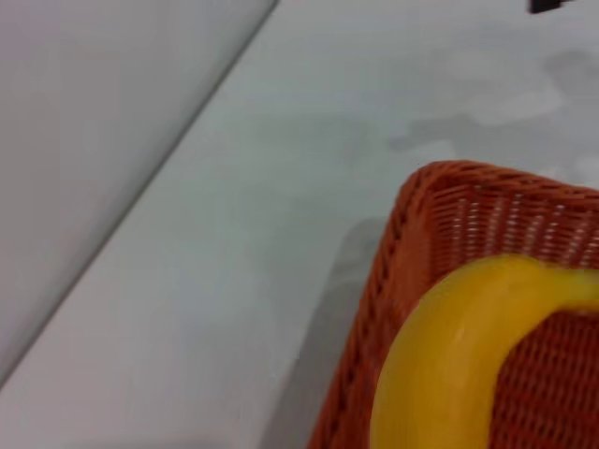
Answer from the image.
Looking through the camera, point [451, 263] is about 0.416 meters away.
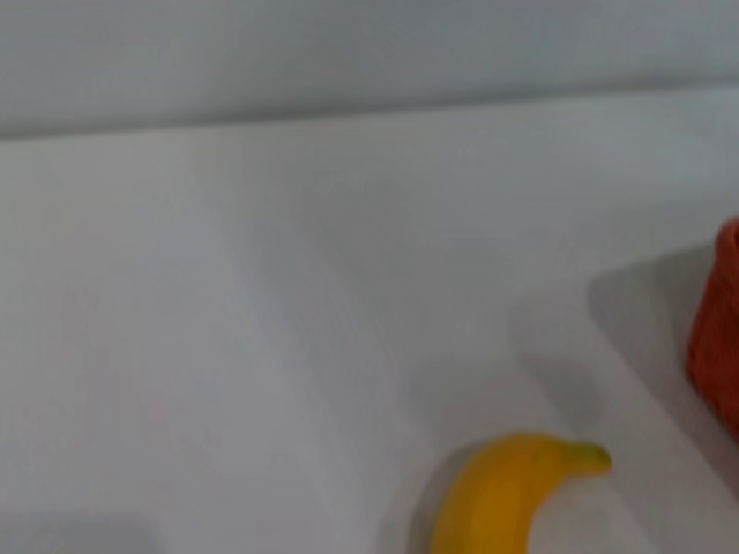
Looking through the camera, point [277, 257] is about 0.433 meters away.
